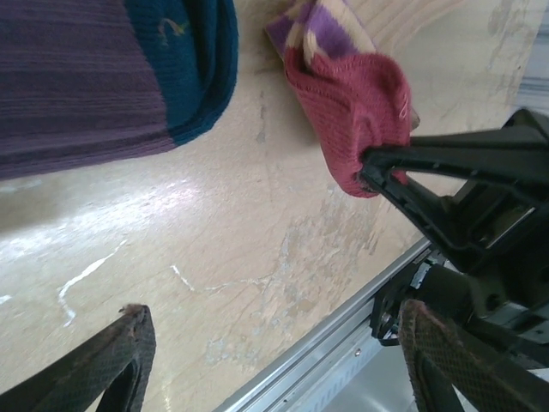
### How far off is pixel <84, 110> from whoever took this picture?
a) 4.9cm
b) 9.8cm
b) 9.8cm

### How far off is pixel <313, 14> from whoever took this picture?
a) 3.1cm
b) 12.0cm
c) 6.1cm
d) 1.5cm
b) 12.0cm

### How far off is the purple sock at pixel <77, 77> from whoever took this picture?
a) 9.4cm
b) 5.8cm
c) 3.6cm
a) 9.4cm

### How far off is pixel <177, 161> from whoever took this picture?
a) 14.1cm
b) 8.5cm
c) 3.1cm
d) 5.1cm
a) 14.1cm

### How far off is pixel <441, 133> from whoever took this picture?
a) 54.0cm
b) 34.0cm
b) 34.0cm

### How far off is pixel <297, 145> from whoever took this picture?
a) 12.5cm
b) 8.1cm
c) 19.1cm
c) 19.1cm

